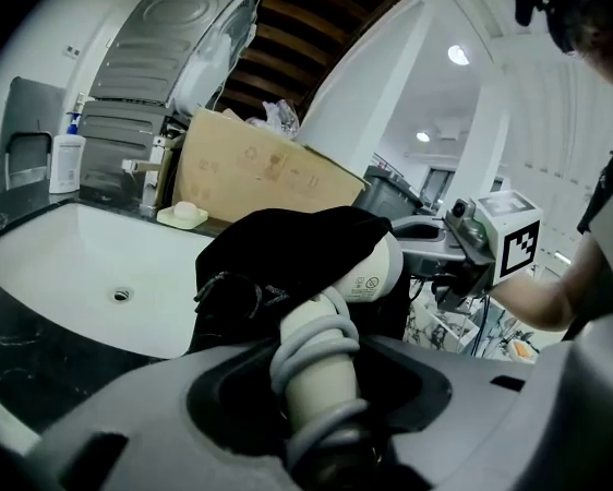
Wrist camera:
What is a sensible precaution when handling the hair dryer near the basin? Keep it dry and unplugged
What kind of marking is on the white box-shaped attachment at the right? A black-and-white square code
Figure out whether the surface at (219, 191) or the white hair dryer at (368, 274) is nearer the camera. The white hair dryer at (368, 274).
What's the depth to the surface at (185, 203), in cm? Around 37.5 cm.
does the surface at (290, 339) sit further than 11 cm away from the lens No.
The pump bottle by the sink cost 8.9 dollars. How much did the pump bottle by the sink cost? 8.9 dollars
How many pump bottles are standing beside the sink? There is one pump bottle beside the sink.
